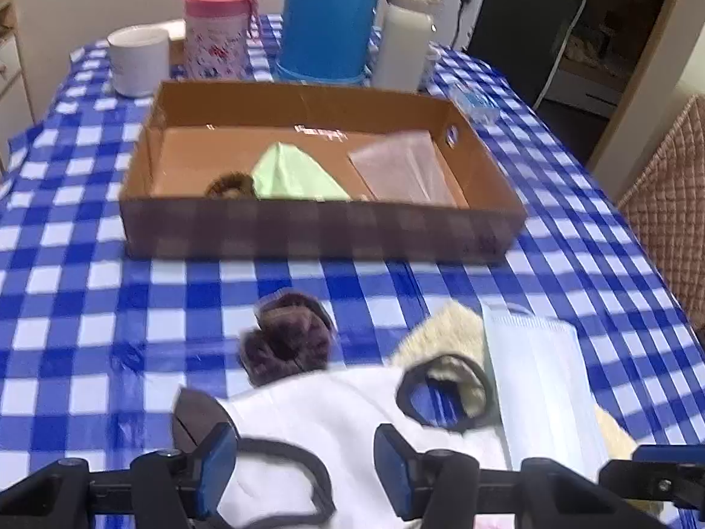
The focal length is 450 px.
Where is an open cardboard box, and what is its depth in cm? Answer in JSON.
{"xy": [318, 230], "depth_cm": 34.7}
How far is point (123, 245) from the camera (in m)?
0.361
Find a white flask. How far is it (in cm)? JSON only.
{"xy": [405, 36], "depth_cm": 48.9}
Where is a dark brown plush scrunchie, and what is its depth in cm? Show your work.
Location: (287, 339)
Opposite edges: (240, 346), (332, 321)
Size in pixels = sqrt((332 - 240)**2 + (346 - 321)**2) = 95 px
True size ~ 6.6 cm
Distance from the camera = focal length * true size / size in pixels = 450 * 6.6 / 95 = 31.3 cm
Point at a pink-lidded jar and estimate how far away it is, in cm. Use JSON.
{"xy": [218, 24], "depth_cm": 46.9}
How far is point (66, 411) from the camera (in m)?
0.270
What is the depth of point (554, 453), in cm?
22.9
